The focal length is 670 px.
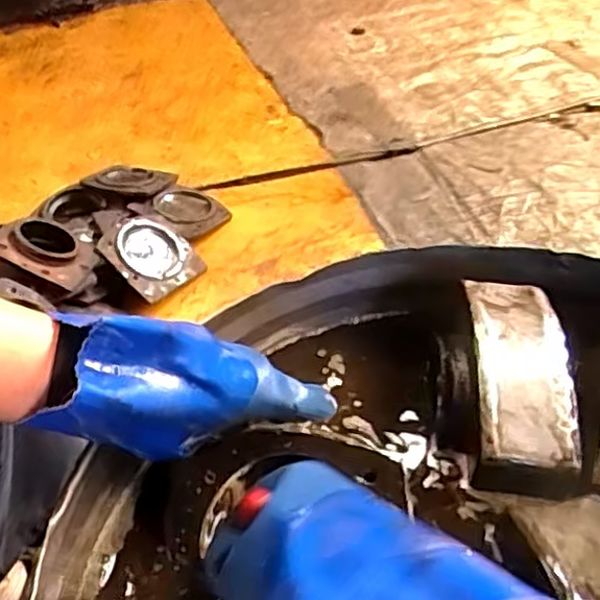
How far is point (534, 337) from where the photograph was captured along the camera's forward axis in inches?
19.36

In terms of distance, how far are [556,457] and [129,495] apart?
280 millimetres

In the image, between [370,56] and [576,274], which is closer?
[576,274]

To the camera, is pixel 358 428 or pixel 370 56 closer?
pixel 358 428

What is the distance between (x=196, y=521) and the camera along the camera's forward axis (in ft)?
1.449

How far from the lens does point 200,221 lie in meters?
1.143

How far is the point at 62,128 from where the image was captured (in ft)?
4.588

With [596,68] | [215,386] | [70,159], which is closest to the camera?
[215,386]

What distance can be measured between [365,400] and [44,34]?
1.696 m

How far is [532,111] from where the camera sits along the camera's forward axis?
145.1cm

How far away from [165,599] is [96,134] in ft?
3.790

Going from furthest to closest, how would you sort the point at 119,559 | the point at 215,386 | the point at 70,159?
the point at 70,159, the point at 119,559, the point at 215,386

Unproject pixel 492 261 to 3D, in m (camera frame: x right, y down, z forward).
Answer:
(0.150, -0.032, 0.555)

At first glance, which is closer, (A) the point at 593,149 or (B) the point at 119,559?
(B) the point at 119,559

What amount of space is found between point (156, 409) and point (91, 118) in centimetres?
121.7

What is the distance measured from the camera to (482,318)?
497mm

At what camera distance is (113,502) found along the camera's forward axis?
0.454 m

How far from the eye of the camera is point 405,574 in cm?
22.6

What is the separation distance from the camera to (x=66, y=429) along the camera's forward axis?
37.3 centimetres

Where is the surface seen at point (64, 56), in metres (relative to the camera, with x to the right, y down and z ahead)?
(-0.626, -0.647, 1.698)

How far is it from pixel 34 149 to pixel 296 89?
593mm

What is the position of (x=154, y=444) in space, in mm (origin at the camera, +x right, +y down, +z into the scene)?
(-86, 84, 392)

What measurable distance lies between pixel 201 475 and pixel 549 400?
231 millimetres
